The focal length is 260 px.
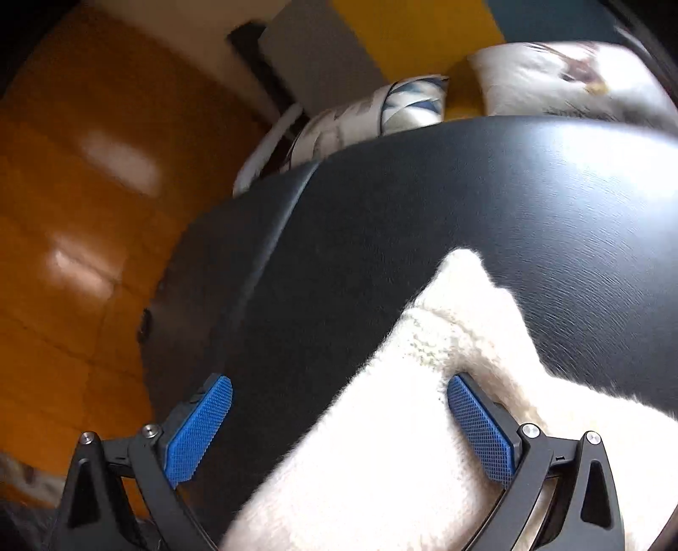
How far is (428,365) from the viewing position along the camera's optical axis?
0.407ft

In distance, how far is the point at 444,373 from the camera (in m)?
0.119

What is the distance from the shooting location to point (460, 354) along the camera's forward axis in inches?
4.55

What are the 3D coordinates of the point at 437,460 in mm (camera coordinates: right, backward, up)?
(45, -95, -75)

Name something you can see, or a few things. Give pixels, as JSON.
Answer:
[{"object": "black worktop", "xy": [488, 199]}]

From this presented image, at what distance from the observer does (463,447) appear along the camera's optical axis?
0.093 metres

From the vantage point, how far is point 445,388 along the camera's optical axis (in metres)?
0.115

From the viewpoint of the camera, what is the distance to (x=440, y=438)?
101 millimetres

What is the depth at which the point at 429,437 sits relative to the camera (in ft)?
0.340

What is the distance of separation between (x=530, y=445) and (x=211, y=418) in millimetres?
118

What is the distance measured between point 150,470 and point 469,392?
4.66 inches

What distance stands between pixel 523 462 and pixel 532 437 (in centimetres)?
1.2

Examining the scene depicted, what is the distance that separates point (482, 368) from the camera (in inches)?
4.18

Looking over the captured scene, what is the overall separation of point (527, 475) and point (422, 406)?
0.230ft

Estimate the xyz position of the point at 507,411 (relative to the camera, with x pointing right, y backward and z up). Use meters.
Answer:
(0.065, -0.077, -0.045)
